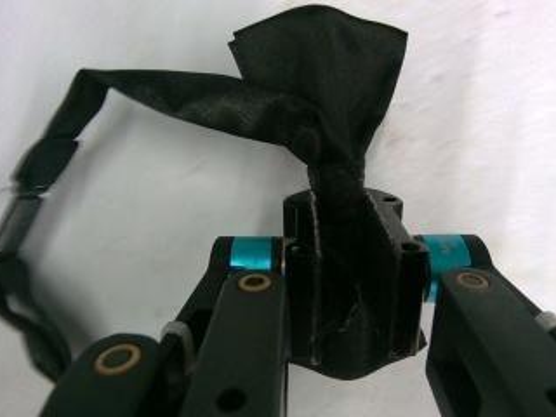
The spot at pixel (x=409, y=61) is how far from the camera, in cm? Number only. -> 13
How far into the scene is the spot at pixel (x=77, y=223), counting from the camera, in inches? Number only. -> 5
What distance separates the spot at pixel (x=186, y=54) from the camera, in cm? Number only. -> 12
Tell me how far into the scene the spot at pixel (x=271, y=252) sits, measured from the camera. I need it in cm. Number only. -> 9
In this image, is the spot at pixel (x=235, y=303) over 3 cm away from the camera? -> yes
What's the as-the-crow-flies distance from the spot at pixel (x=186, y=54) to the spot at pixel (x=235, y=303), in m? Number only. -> 0.09
